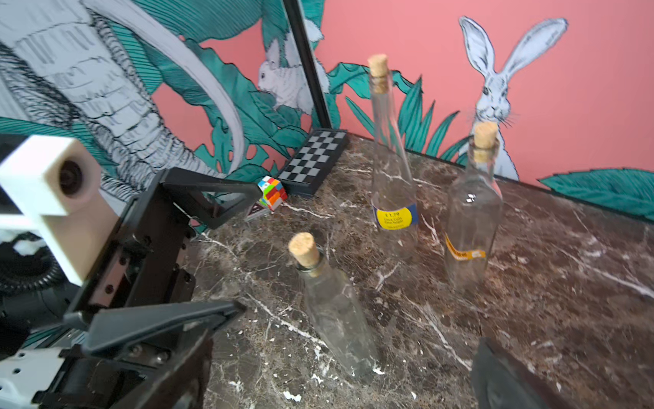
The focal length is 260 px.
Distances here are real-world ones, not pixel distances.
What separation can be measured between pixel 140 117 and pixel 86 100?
0.281ft

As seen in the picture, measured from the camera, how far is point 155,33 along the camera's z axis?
55.3 centimetres

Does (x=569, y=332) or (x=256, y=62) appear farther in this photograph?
(x=256, y=62)

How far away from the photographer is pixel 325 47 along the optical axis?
741 mm

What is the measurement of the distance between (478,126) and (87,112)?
0.682 metres

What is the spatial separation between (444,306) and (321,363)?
0.218 metres

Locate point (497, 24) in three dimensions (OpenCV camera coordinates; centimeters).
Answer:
(29.9, -29.4, 43.3)

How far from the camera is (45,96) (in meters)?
0.482

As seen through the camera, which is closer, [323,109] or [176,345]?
[176,345]

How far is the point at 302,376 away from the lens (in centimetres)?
41.0

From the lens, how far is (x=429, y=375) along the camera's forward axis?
1.187ft

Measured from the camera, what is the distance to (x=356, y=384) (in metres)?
0.381

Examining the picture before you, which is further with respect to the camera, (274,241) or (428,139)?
(428,139)

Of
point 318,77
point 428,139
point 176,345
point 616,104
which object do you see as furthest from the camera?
point 318,77

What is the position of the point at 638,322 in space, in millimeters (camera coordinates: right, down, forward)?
(427, 151, 329)

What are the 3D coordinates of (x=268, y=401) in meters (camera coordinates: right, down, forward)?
(-0.087, 0.280, 0.399)

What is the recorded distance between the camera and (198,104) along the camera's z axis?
0.652 meters

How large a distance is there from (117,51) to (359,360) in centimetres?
68.0

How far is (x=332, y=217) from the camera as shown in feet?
2.032

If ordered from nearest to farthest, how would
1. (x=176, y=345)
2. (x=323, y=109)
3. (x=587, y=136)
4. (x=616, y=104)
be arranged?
(x=176, y=345) < (x=616, y=104) < (x=587, y=136) < (x=323, y=109)

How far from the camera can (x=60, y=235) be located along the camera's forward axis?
0.509 feet

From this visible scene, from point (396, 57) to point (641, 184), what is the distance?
513mm

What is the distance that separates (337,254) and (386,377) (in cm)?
22.6
